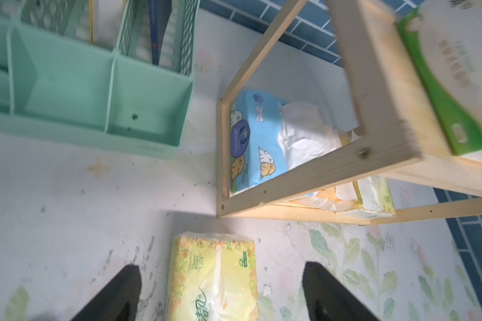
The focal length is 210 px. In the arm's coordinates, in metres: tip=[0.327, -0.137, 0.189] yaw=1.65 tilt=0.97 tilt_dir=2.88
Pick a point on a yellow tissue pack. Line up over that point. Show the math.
Yellow tissue pack: at (212, 271)
Going straight down, the gripper lands at: (154, 256)
Gap right in the picture ≈ 0.054 m
Gap up in the picture ≈ -0.012 m
Picture right, in the arm's axes = (cos(yaw), sin(yaw)) = (cos(1.65), sin(1.65)) = (-0.079, 0.997)
Picture up, in the arm's axes = (-sin(yaw), cos(yaw)) = (-0.997, -0.079)
Move = gap right * picture right + gap up * picture up = 0.054 * (-0.079, 0.997) + (-0.012) * (-0.997, -0.079) = (0.008, 0.055) m
New position = tip + move = (0.327, -0.137) + (0.008, 0.055) = (0.335, -0.082) m
Distance to move = sqrt(0.008^2 + 0.055^2) = 0.056 m
Lined up before the move (within 0.02 m)? 0.056 >= 0.02, so no
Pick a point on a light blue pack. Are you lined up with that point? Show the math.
Light blue pack: at (257, 159)
Going straight down, the gripper lands at: (154, 256)
Gap right in the picture ≈ 0.097 m
Gap up in the picture ≈ 0.101 m
Picture right, in the arm's axes = (cos(yaw), sin(yaw)) = (cos(1.65), sin(1.65)) = (-0.079, 0.997)
Picture up, in the arm's axes = (-sin(yaw), cos(yaw)) = (-0.997, -0.079)
Move = gap right * picture right + gap up * picture up = 0.097 * (-0.079, 0.997) + 0.101 * (-0.997, -0.079) = (-0.108, 0.089) m
New position = tip + move = (0.327, -0.137) + (-0.108, 0.089) = (0.219, -0.048) m
Distance to move = sqrt((-0.108)^2 + 0.089^2) = 0.140 m
Lined up (within 0.02 m)? 0.140 >= 0.02, so no
